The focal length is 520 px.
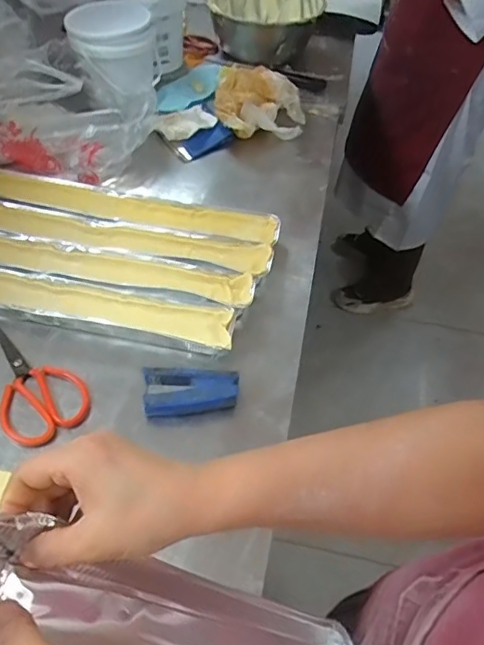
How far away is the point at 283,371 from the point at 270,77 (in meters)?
0.666

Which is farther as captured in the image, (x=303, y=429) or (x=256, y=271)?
(x=303, y=429)

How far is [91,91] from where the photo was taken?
1.006m

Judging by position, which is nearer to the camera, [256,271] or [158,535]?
[158,535]

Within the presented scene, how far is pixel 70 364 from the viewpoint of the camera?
675 millimetres

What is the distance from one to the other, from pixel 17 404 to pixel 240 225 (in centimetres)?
42.6

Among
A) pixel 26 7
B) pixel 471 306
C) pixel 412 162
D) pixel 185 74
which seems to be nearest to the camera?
pixel 26 7

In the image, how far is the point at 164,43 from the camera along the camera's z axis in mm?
1089

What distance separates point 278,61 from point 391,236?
56.6cm

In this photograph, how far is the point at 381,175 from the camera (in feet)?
5.170

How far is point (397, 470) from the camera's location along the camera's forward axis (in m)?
0.320

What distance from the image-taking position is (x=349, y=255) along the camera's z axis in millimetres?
1941

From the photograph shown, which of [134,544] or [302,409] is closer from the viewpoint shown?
[134,544]

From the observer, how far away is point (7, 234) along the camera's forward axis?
78.1cm

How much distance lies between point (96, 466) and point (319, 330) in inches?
58.03

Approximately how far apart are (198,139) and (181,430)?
614 millimetres

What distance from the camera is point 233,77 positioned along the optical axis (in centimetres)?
108.0

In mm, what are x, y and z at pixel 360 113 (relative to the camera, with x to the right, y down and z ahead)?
(340, -600, 1483)

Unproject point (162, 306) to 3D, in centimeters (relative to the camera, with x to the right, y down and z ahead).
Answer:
(-10.9, -2.2, 72.4)

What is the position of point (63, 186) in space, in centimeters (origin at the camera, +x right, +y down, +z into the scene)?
(-29.8, -22.6, 86.8)

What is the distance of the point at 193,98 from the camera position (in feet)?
3.541

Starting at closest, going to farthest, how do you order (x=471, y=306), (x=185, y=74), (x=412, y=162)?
(x=185, y=74), (x=412, y=162), (x=471, y=306)

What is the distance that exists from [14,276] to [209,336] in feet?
0.941
